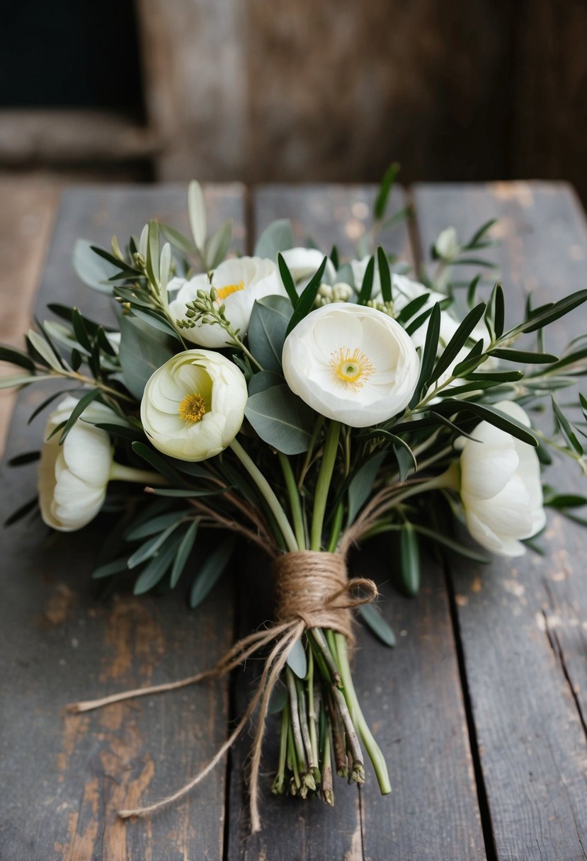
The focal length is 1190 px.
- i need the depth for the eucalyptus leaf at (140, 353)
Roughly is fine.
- 64 cm
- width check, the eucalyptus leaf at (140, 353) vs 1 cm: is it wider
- yep
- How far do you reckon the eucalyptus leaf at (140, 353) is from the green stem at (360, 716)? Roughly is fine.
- 22 cm
